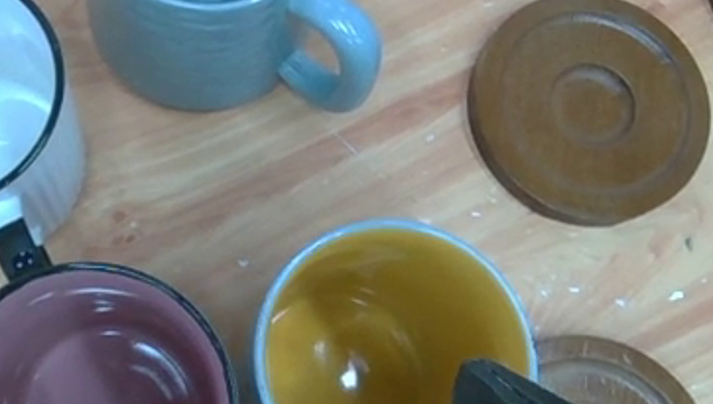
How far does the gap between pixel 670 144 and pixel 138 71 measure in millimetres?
242

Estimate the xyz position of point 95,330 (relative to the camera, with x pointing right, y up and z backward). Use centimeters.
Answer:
(-10.3, -5.1, -32.4)

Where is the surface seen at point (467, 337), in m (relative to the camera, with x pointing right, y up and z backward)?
(0.037, -0.047, -0.298)

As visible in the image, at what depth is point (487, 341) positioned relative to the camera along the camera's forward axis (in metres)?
0.283

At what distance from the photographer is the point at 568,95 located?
41.4cm

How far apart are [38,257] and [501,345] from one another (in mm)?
154

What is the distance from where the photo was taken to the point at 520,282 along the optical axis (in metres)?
0.393

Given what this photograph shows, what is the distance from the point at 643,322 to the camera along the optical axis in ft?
1.312

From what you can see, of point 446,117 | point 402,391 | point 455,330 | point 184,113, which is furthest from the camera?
point 446,117

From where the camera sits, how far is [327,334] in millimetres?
361

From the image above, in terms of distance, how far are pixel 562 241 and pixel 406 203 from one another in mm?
72

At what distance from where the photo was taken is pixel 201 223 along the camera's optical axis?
0.370 meters

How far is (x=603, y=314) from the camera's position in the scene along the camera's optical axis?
1.303 feet

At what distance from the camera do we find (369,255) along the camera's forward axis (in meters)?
0.288

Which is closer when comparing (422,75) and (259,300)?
(259,300)

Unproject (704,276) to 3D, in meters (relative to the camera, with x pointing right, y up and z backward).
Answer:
(0.154, -0.035, -0.412)

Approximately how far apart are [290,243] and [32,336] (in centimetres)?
12.8

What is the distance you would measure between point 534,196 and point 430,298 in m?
0.110

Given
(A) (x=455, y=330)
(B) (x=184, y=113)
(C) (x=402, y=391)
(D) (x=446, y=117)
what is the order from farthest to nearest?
(D) (x=446, y=117)
(B) (x=184, y=113)
(C) (x=402, y=391)
(A) (x=455, y=330)

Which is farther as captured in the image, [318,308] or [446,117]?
[446,117]

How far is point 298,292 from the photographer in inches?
12.51

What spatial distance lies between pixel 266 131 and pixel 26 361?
0.150m

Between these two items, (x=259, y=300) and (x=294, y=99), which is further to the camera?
(x=294, y=99)
